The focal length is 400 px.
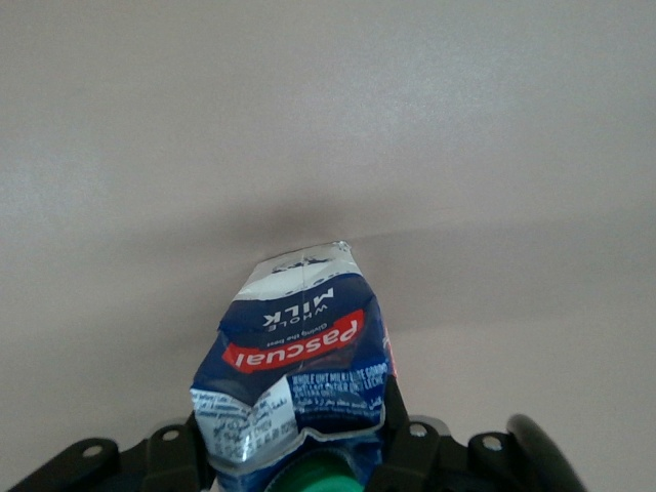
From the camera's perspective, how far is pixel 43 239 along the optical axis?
1.018 feet

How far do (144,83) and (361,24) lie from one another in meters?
0.16

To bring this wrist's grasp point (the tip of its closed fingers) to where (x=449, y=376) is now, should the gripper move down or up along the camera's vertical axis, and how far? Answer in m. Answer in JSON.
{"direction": "down", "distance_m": 0.046}

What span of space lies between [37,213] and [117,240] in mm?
65

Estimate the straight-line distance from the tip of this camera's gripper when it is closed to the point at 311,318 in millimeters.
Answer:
30

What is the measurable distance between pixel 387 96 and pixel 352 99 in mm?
25

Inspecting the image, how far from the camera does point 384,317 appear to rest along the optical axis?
315mm

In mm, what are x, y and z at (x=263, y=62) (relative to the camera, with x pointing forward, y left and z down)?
(276, 47, -130)

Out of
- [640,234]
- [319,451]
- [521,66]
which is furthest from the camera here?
[640,234]

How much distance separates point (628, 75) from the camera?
0.884ft

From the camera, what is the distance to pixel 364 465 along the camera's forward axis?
0.435 feet

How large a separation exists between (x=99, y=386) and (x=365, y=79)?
33.1 centimetres

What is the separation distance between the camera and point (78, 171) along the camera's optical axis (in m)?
0.30

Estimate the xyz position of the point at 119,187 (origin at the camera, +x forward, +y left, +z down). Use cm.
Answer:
(29.9, 16.0, -4.6)

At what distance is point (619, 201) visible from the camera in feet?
0.94

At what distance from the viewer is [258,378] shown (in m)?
0.13

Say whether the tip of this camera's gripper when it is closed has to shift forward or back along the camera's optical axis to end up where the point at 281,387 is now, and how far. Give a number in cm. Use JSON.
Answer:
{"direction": "back", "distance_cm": 4.0}

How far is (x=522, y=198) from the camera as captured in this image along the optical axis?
0.29 m

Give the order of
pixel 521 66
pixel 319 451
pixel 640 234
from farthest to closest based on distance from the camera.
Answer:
pixel 640 234
pixel 521 66
pixel 319 451

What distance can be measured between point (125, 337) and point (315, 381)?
262mm

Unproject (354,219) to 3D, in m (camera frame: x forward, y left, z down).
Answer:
(0.298, -0.018, -0.021)

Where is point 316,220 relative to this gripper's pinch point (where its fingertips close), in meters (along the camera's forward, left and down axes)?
(0.136, 0.000, -0.080)

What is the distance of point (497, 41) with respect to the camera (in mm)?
268

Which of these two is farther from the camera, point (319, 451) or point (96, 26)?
point (96, 26)

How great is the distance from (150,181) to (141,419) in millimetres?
207

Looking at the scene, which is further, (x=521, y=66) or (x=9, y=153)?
(x=9, y=153)

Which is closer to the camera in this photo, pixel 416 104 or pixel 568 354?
pixel 416 104
